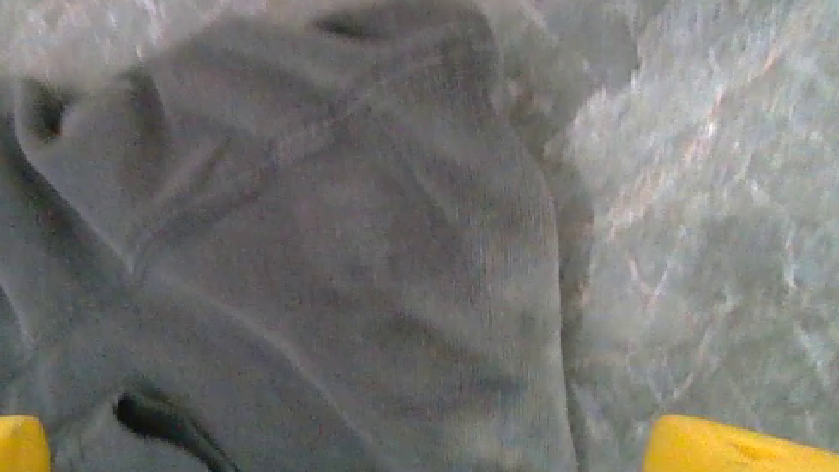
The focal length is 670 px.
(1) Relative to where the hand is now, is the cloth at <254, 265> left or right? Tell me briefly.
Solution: For the cloth at <254, 265>, it's left.
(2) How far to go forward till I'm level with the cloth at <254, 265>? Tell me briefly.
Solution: About 91 mm.
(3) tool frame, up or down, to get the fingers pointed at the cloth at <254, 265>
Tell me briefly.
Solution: Move the gripper down.
